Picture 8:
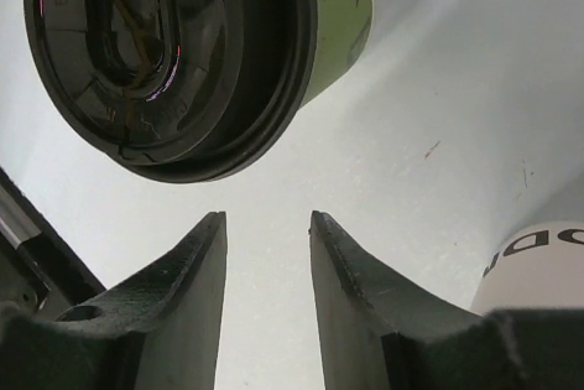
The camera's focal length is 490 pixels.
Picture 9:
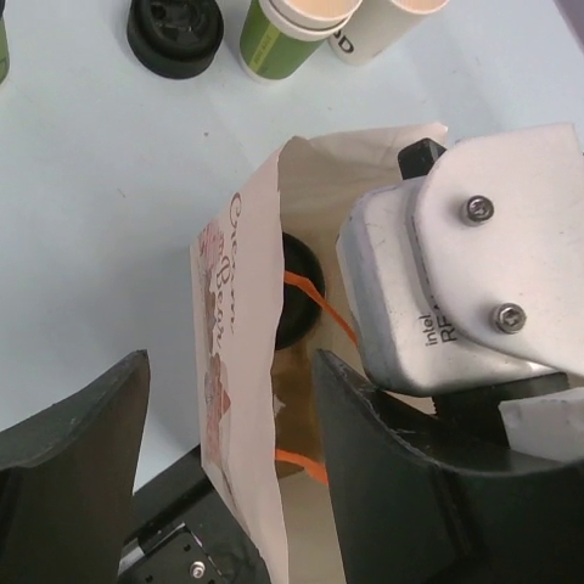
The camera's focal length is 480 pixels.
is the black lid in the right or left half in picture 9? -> Left
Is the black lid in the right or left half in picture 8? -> Left
